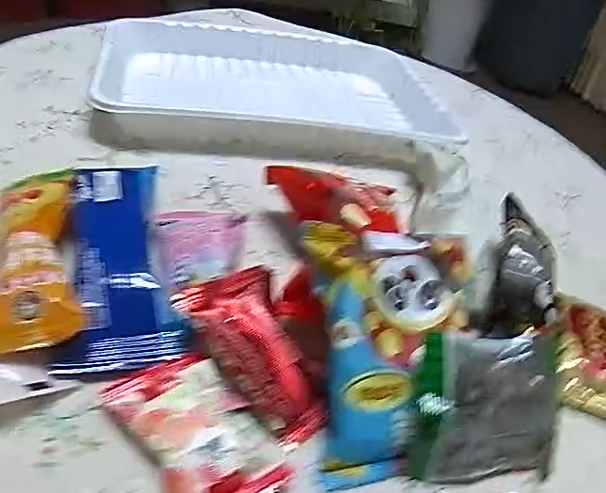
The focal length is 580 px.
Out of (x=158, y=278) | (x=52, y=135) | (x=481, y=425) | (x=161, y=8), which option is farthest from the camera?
(x=161, y=8)

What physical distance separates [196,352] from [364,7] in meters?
2.335

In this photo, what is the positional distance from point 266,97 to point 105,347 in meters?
0.354

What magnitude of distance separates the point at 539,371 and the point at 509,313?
70 mm

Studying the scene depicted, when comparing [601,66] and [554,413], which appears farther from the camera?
[601,66]

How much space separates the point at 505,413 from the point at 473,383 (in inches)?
0.99

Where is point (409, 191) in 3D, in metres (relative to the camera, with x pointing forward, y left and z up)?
(0.468, -0.087, 0.046)

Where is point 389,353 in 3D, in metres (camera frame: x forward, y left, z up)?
(0.250, -0.038, -0.046)

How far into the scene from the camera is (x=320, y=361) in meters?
0.272

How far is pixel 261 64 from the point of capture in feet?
1.995

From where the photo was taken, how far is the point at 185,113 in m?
0.431

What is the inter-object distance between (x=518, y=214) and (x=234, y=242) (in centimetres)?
19.5

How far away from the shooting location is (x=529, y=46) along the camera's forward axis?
7.718 feet

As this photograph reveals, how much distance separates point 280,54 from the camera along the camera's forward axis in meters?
0.620

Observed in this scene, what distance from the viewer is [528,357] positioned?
252 millimetres

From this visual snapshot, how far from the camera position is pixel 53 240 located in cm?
29.5

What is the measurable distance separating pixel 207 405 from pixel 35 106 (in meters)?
0.358

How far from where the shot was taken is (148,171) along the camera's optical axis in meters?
0.358

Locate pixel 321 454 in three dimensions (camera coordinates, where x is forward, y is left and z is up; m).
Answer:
(0.249, -0.010, -0.093)

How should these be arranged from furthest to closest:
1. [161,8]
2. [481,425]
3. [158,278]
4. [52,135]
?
[161,8], [52,135], [158,278], [481,425]

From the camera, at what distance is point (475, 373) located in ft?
0.794

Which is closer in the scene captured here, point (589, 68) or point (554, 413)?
point (554, 413)
